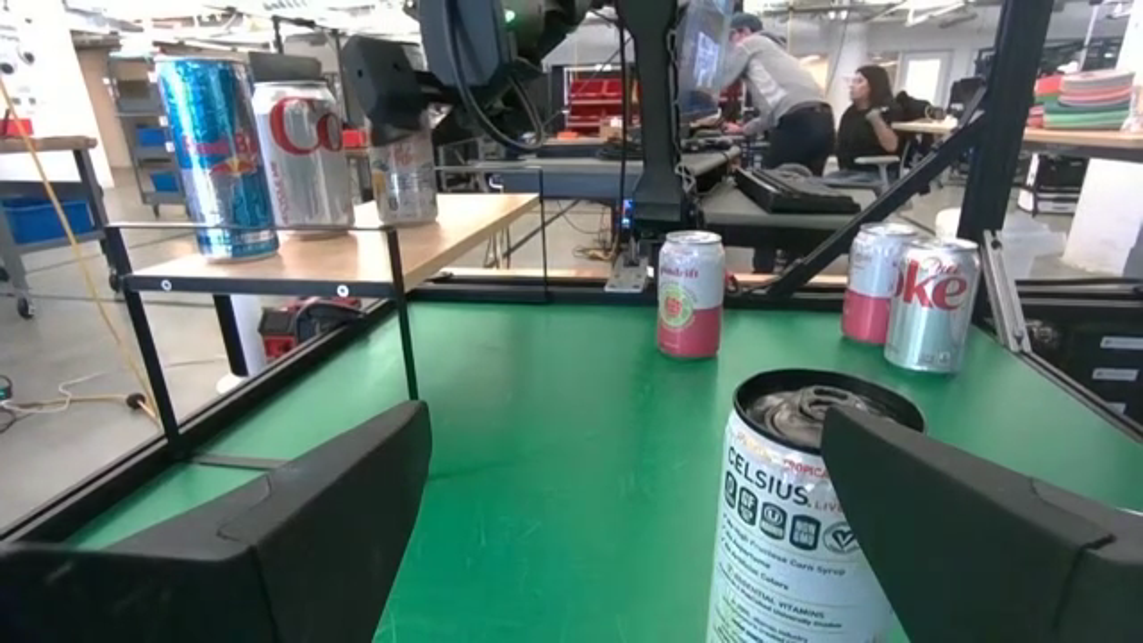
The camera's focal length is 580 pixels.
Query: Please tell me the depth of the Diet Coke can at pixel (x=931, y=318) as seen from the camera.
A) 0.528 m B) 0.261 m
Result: A) 0.528 m
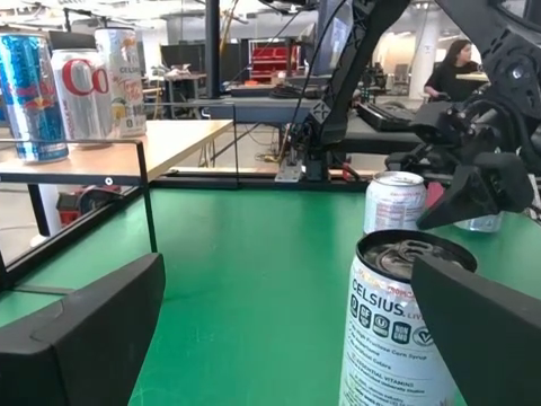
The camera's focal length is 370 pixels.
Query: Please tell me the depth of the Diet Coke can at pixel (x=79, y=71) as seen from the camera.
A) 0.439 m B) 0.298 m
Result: A) 0.439 m
